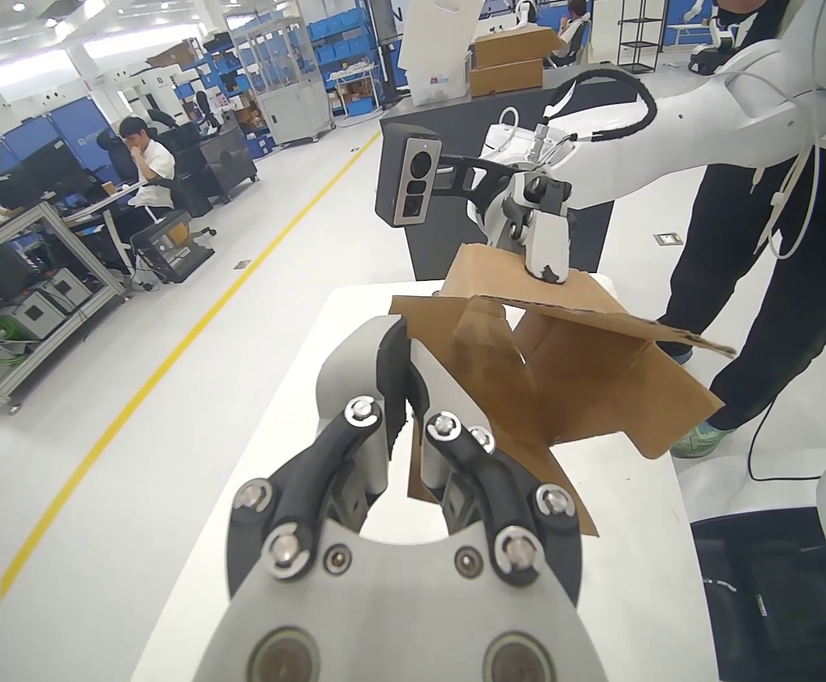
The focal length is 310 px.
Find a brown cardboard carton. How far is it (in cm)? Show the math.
Position in the image: (534, 41)
Endpoints: (474, 51), (558, 38)
Size in pixels = sqrt((558 - 474)^2 + (51 - 38)^2) = 85 px
Actual size: about 23.0 cm
Depth = focal length * actual size / size in pixels = 310 * 23.0 / 85 = 83.9 cm
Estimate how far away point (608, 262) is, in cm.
163.6
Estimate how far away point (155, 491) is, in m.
1.221
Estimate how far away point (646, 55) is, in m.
4.288
